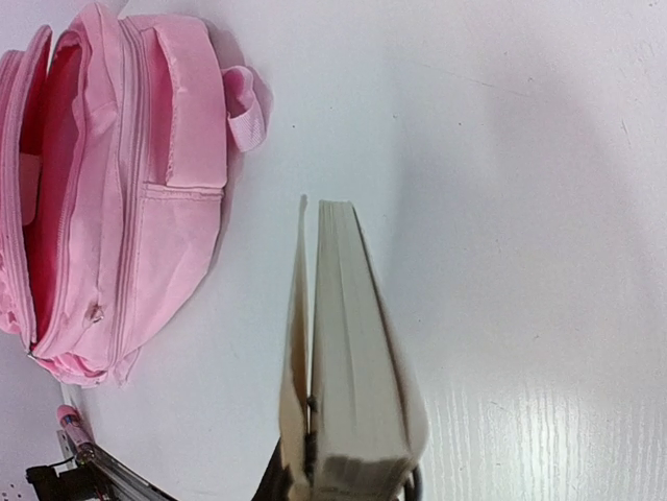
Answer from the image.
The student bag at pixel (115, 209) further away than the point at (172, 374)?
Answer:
No.
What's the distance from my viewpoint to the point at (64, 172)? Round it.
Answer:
Looking through the camera, the point at (64, 172) is about 19 centimetres away.
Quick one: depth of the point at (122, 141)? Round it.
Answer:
Looking through the camera, the point at (122, 141) is about 18 centimetres away.
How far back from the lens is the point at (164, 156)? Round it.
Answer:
The point at (164, 156) appears at a camera distance of 19 centimetres.
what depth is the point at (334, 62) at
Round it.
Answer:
The point at (334, 62) appears at a camera distance of 19 centimetres.
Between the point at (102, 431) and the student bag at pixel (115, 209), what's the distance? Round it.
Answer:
As the crow flies, the point at (102, 431) to the student bag at pixel (115, 209) is 46 centimetres.
